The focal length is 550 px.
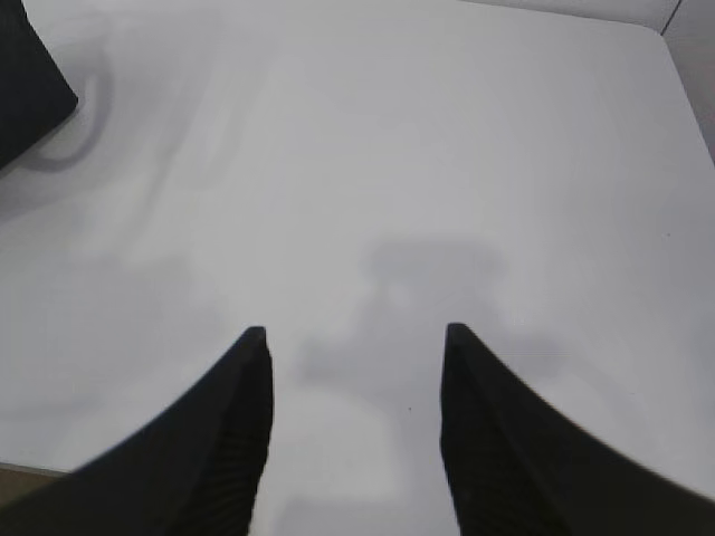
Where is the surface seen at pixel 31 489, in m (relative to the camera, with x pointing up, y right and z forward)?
(-0.140, -0.190, 0.320)

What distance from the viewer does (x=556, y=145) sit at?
0.528m

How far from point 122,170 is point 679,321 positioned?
46.4 centimetres

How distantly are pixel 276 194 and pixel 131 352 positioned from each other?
0.170m

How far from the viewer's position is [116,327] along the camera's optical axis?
38.3 cm

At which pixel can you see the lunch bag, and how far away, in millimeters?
(28, 78), 444 millimeters

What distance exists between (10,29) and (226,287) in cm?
25.5

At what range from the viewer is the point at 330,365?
37.8cm

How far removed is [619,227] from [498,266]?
0.396 feet

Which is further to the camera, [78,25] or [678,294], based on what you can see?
[78,25]

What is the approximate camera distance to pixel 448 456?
0.109m

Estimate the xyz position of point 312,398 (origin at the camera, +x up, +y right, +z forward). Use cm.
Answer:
(-10.0, -3.2, 36.4)

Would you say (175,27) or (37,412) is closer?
(37,412)

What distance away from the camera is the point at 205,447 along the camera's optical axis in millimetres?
74

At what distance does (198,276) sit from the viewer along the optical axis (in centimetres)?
41.2

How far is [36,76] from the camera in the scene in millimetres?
452

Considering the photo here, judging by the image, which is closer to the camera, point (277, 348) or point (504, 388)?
point (504, 388)

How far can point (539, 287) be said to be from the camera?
1.407ft
